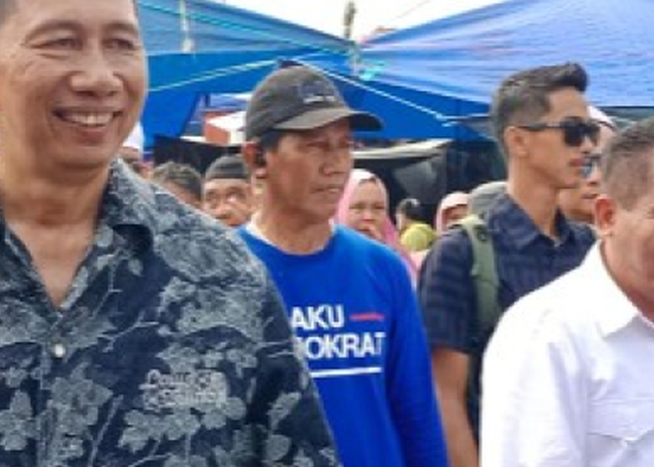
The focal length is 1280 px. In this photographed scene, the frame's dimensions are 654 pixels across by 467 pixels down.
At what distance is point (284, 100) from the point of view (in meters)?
3.46

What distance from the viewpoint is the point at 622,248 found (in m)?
2.80

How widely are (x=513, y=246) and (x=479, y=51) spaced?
617 centimetres

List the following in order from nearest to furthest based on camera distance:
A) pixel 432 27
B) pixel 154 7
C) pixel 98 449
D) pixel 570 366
1. pixel 98 449
2. pixel 570 366
3. pixel 154 7
4. pixel 432 27

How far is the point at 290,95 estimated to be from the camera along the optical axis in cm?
347

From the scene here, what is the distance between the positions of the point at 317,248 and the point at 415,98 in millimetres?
5652

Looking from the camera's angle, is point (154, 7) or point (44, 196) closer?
point (44, 196)

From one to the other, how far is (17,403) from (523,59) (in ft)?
27.3

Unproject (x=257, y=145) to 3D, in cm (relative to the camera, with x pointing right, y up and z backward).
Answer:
(-19, 24, -350)

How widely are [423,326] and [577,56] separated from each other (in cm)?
691

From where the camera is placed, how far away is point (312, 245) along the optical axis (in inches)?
134

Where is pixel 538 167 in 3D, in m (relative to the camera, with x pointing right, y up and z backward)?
(0.64, 0.20, -3.88)

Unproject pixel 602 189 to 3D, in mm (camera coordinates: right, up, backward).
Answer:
(625, 99, -2907)

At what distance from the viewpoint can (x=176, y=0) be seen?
8.24 metres

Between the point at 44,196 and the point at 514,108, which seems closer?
the point at 44,196

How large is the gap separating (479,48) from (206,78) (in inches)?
106

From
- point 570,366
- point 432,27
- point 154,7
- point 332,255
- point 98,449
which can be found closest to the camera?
point 98,449

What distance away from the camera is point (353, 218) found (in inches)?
261

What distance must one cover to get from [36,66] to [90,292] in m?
0.34

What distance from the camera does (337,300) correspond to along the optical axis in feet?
10.8

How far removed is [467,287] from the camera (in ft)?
12.2

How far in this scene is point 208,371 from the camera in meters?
1.89

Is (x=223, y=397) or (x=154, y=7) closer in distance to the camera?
(x=223, y=397)
